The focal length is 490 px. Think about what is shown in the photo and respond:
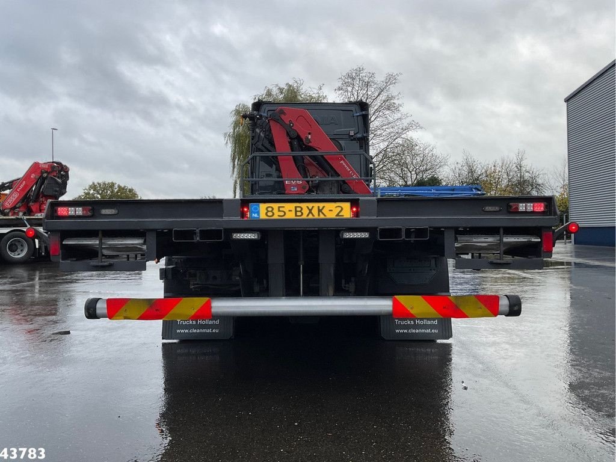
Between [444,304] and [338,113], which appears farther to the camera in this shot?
[338,113]

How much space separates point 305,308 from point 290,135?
11.1 ft

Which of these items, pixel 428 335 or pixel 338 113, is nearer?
pixel 428 335

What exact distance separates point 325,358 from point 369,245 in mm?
1622

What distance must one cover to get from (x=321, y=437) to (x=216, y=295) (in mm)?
2259

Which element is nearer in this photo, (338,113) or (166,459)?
(166,459)

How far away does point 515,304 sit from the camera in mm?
3980

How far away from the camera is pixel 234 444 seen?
3270 mm

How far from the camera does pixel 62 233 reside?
3984mm

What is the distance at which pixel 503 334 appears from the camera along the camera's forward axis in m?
6.30

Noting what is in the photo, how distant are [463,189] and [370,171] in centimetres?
152

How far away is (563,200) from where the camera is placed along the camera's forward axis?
41.2 metres

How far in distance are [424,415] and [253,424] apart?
1282 mm

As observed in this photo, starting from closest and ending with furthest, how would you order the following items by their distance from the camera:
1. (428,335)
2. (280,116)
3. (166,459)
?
(166,459), (428,335), (280,116)

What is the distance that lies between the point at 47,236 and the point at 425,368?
3.63 metres

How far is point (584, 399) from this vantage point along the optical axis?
406 centimetres

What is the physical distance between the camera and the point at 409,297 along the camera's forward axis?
154 inches

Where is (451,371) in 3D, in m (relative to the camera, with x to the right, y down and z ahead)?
(1.39, 1.36, 4.78)

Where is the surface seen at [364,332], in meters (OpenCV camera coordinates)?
(0.71, 1.27, 6.14)

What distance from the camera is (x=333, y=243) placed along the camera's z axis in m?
4.18

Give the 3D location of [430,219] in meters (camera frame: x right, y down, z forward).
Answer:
(0.95, -0.09, 3.83)

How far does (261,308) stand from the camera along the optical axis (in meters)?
3.86

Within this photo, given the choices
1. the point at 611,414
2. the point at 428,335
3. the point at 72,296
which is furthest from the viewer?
the point at 72,296
